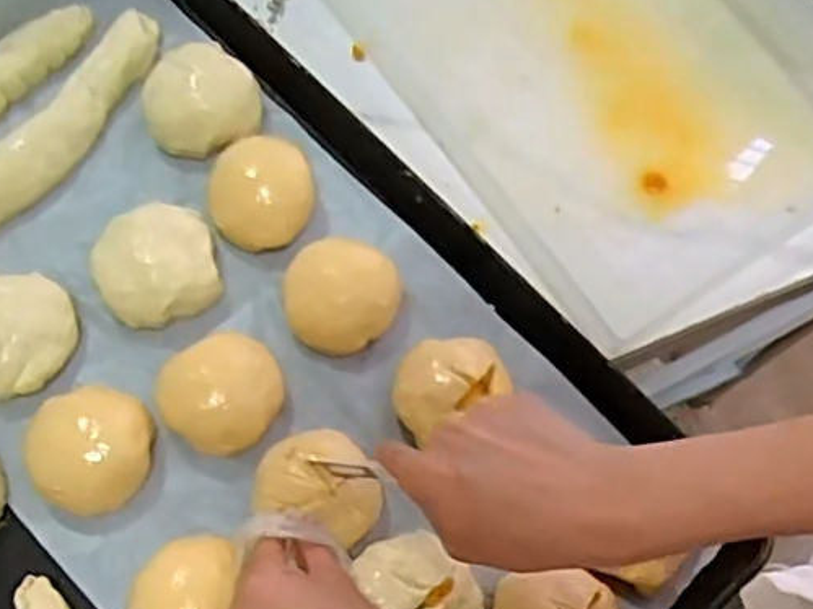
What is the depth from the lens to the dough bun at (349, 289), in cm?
56.2
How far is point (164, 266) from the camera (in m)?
0.557
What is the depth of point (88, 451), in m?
0.524
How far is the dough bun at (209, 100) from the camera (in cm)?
59.4
